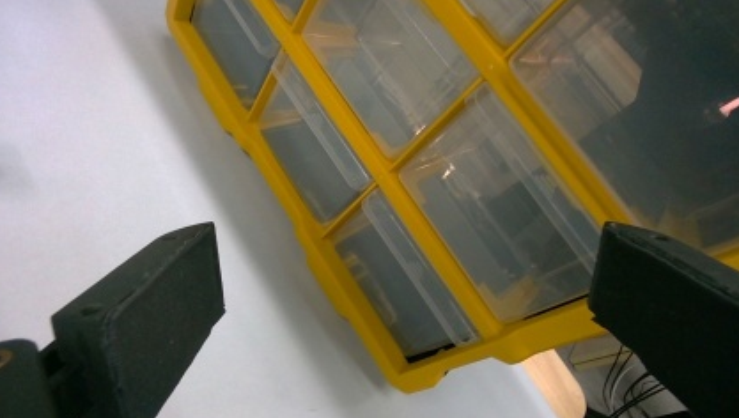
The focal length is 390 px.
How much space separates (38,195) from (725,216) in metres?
0.356

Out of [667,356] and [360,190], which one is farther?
[360,190]

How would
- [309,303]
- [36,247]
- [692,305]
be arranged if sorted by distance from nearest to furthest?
[692,305]
[36,247]
[309,303]

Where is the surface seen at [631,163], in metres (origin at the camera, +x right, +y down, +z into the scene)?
(0.111, -0.019, 0.161)

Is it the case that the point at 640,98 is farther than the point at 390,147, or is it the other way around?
the point at 390,147

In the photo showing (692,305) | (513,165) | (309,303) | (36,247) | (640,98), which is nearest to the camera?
(692,305)

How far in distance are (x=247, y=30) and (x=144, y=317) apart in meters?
0.271

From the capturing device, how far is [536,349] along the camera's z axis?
0.683 ft

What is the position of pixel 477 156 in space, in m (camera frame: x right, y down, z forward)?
(0.058, -0.028, 0.208)

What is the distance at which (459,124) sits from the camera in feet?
0.687

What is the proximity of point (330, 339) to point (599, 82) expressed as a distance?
0.241 metres

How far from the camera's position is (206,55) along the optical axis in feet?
1.131

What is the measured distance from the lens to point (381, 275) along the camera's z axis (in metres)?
0.289

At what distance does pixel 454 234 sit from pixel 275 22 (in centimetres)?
19.2

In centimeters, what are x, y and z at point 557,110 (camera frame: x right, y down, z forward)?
(8.5, -4.5, 17.4)

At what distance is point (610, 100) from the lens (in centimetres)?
16.1

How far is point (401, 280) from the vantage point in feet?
0.913

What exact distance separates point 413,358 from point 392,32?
0.224 metres

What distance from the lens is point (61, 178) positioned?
0.824 ft

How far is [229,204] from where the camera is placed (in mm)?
309

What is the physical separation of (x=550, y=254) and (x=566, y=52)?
0.096m

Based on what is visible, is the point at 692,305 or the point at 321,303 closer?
the point at 692,305

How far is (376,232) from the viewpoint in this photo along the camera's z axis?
0.278 m
